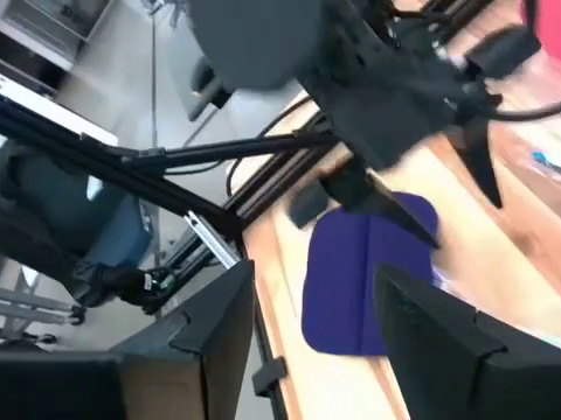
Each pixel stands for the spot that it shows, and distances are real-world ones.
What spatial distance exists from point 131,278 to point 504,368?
2.425 feet

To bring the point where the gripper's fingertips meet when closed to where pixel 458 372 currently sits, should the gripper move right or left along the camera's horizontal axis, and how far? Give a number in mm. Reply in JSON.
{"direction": "right", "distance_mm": 21}

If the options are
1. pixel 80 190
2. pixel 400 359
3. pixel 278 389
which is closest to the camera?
pixel 400 359

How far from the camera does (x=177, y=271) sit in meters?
0.742

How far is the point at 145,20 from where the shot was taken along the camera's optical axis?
504.8 cm

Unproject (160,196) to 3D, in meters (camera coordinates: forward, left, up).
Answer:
(0.570, 0.180, 0.020)

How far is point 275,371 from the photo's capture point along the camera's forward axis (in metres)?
0.485

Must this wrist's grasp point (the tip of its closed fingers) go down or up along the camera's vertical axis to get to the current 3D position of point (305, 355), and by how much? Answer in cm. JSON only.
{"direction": "down", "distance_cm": 16.2}

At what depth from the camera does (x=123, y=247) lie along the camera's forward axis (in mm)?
1761

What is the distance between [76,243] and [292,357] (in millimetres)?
1830

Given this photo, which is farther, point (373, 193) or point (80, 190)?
point (80, 190)

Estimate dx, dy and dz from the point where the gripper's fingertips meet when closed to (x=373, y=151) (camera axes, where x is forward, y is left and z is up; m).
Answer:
(0.089, -0.038, 0.050)

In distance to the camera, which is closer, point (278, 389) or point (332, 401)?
point (332, 401)

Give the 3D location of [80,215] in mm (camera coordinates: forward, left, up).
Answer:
(1884, 1001, -26)

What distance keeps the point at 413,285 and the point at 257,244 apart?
54.4cm

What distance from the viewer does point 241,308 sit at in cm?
8.3

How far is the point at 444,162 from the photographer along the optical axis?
44.4cm

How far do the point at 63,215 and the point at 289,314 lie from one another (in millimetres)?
1732

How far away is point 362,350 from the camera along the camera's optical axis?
1.362 ft

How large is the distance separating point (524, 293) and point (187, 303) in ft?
1.163

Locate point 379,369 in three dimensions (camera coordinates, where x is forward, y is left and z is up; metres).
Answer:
(0.398, -0.104, -0.169)

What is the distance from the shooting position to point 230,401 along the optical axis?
0.079 m

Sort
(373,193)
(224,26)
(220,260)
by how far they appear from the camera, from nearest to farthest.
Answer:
(224,26) → (373,193) → (220,260)

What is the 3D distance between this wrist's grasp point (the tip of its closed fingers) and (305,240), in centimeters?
44.4

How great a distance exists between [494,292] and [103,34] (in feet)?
19.424

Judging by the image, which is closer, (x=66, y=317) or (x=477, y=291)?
(x=477, y=291)

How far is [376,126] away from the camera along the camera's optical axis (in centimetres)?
19.3
